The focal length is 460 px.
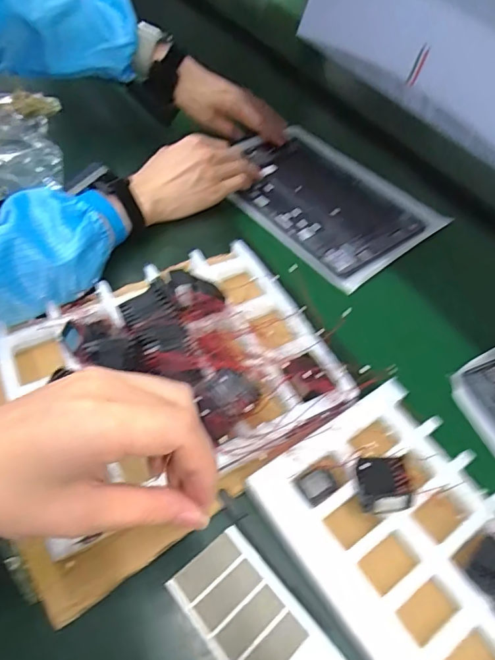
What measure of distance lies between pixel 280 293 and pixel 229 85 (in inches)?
12.96

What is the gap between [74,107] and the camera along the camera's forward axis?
64.3cm

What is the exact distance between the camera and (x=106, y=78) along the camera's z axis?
0.60m

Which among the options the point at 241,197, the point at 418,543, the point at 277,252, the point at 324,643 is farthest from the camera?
the point at 241,197

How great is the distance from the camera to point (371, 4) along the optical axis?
0.61 meters

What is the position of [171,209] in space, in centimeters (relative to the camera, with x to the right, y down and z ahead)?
(-8.5, -13.4, 51.2)

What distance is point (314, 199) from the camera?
0.59 m

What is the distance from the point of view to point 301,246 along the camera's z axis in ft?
1.76

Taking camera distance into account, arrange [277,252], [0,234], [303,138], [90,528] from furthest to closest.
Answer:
[303,138]
[277,252]
[0,234]
[90,528]

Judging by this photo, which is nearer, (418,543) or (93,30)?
(418,543)

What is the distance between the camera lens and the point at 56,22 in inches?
21.20

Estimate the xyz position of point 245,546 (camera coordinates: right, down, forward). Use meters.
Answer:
(-0.002, 0.155, 0.328)

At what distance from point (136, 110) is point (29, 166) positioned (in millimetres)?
174

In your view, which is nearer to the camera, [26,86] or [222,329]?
[222,329]

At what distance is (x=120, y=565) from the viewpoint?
310 mm

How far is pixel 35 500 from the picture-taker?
0.645 ft

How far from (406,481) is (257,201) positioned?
1.269 ft

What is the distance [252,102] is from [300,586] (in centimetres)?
57.2

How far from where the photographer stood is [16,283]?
0.39 m

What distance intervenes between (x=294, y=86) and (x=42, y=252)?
471mm

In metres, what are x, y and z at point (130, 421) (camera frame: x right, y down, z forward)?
(-0.050, 0.039, 0.195)

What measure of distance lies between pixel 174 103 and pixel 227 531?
556 mm

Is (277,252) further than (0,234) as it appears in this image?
Yes
